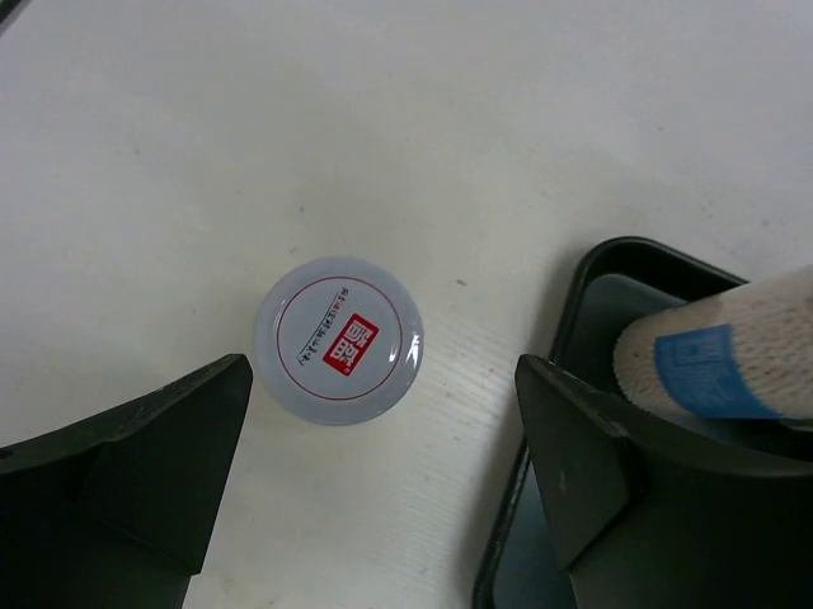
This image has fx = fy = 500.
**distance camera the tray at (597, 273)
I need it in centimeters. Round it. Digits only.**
29

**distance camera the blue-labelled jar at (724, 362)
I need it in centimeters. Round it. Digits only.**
20

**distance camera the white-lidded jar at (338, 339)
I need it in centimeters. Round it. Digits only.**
18

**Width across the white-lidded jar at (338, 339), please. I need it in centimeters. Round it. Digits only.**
6

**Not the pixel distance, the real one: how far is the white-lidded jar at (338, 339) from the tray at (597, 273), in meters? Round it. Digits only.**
0.18

